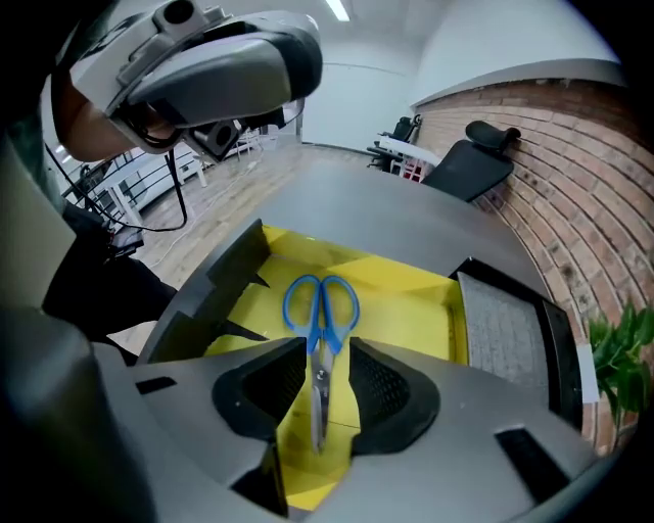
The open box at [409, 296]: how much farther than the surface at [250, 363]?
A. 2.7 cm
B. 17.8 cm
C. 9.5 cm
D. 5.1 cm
C
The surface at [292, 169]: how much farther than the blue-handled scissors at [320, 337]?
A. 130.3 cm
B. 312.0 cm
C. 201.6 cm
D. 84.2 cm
C
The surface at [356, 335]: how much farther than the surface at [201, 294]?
2.9 cm
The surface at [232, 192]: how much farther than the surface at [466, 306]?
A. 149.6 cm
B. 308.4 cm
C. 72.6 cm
A
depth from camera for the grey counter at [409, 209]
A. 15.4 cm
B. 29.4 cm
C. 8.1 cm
B
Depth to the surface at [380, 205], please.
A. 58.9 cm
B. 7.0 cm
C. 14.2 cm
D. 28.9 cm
D
